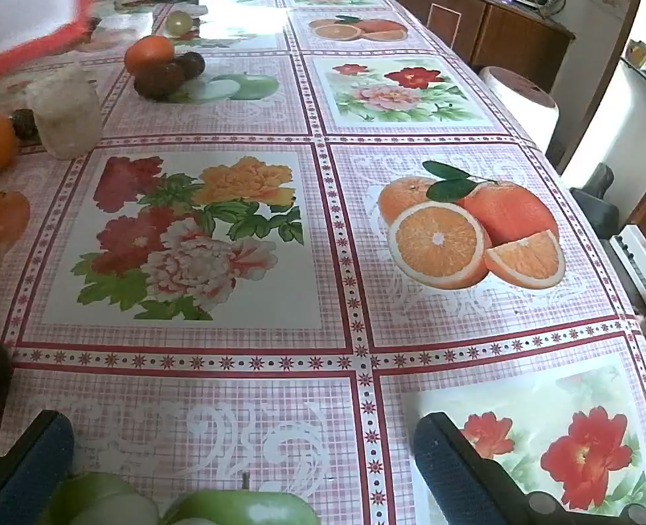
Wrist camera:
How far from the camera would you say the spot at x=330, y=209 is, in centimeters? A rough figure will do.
17 cm
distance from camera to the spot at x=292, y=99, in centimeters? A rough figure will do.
23 cm
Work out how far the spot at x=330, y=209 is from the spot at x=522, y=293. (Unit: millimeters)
87 mm
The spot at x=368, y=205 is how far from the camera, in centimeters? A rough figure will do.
17 cm
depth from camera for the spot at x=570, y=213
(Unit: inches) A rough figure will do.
7 in
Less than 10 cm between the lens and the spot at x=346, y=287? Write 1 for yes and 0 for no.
0
